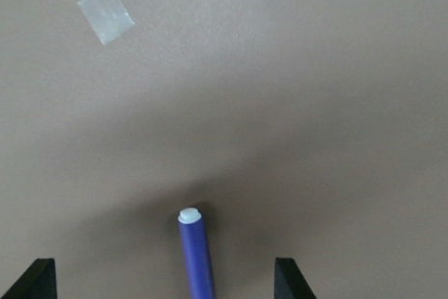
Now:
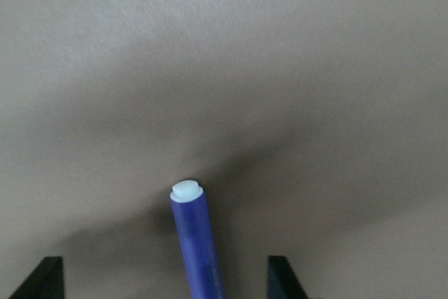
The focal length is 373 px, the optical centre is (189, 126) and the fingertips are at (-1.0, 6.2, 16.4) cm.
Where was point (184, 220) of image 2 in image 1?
[187, 236]
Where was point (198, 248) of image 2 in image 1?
[196, 255]
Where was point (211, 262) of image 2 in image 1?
[205, 267]
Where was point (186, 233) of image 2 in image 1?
[188, 244]
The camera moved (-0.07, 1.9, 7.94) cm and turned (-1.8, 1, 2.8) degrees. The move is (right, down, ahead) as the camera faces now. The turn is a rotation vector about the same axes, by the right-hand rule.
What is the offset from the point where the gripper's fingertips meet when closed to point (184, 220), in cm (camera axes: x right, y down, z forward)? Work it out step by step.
In image 1: (187, 236)
Lens distortion: small
With the camera's turn undone = (187, 236) rotated by (1.8, -1, -2.8) degrees = (186, 224)
Parallax in y = 224 − 220 = 4 px, too small to triangulate
Depth ≈ 16.3 cm
Right of the camera = (x − centre x) × depth / focal length = (184 − 189) × 16.3 / 373 = -0.2 cm
Down from the camera = (y − centre y) × depth / focal length = (220 − 126) × 16.3 / 373 = 4.1 cm
From the fingertips = (right, down, depth) − fingertips = (-0.2, 4.1, 16.3) − (-1.0, 6.2, 16.4) = (0.8, -2.1, -0.1) cm
Between the fingers? no
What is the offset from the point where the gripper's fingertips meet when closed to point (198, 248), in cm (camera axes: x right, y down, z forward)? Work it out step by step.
In image 1: (196, 255)
Lens distortion: small, but the point shifts too little to triangulate reliably
Depth ≈ 16.6 cm
Right of the camera = (x − centre x) × depth / focal length = (198 − 189) × 16.6 / 373 = 0.4 cm
Down from the camera = (y − centre y) × depth / focal length = (248 − 126) × 16.6 / 373 = 5.4 cm
From the fingertips = (right, down, depth) − fingertips = (0.4, 5.4, 16.6) − (-1.0, 6.2, 16.4) = (1.4, -0.8, 0.2) cm
Between the fingers? yes
